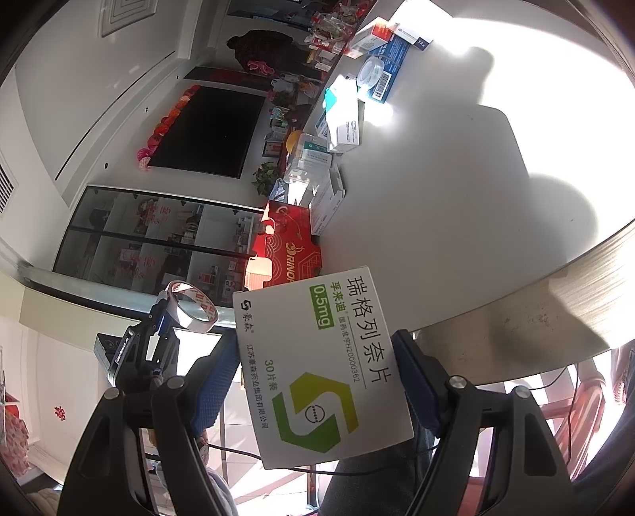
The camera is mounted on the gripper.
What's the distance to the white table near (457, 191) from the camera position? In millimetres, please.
150 mm.
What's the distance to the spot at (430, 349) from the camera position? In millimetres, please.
150 mm.
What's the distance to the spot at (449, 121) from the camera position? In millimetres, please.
155 mm.
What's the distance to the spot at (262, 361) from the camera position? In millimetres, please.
101 mm.
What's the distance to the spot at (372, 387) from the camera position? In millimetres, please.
93 mm.
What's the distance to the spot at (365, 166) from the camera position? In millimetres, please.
285 mm.
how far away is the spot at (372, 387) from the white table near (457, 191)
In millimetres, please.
144 mm.
